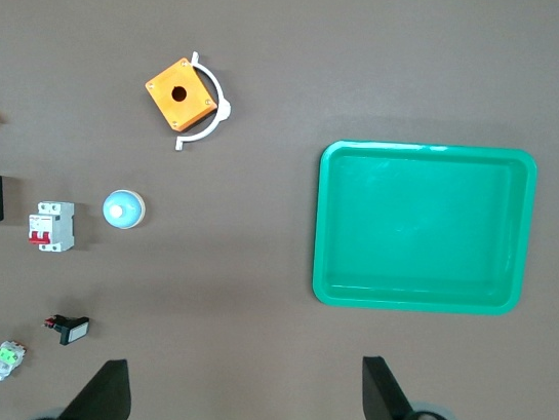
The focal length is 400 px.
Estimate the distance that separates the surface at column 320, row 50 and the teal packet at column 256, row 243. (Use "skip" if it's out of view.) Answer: skip
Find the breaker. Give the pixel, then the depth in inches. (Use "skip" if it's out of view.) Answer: column 50, row 226, 23 inches
